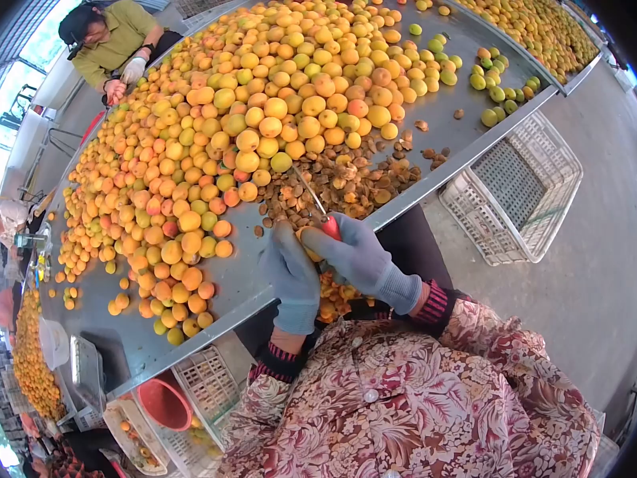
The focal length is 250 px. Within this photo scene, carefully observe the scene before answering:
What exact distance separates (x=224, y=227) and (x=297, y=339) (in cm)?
28.2

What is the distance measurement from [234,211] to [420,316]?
40.5 centimetres

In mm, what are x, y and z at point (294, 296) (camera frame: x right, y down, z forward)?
(-28, 67, 280)

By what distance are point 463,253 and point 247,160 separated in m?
0.731

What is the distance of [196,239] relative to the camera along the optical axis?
17.44 inches

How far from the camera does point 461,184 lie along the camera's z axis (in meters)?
0.612

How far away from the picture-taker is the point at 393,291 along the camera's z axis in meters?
0.241

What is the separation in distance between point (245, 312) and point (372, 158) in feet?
1.219

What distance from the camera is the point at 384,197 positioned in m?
0.409

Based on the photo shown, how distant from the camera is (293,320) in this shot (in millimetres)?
282

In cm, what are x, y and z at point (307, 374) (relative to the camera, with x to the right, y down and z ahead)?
(-1.2, 15.7, 25.4)

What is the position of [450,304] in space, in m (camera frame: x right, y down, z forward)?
(0.148, 0.070, 0.238)

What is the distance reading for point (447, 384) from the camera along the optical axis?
0.157 m

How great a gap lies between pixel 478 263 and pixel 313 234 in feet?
2.444

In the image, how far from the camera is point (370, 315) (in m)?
0.386

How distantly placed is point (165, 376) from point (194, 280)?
47.0cm

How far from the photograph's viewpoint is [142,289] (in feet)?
1.473

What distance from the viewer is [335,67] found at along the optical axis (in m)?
0.440
